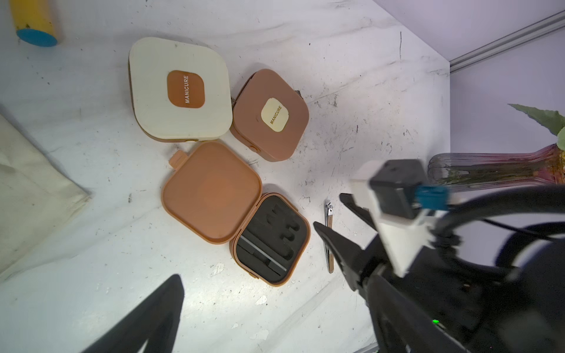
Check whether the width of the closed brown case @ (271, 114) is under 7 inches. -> Yes
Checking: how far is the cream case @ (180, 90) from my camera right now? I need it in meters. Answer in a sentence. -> Measured from the camera, the cream case @ (180, 90) is 0.231 meters away.
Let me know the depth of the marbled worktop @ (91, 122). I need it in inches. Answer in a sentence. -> The marbled worktop @ (91, 122) lies at roughly 8.4 inches from the camera.
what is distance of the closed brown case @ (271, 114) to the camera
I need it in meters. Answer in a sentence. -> The camera is separated from the closed brown case @ (271, 114) by 0.289 meters.
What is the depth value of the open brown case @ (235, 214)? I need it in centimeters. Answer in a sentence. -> From where the picture was taken, the open brown case @ (235, 214) is about 27.2 centimeters away.
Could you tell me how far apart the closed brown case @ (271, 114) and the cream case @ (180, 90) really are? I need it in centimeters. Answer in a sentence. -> From the closed brown case @ (271, 114) to the cream case @ (180, 90) it is 11.8 centimeters.
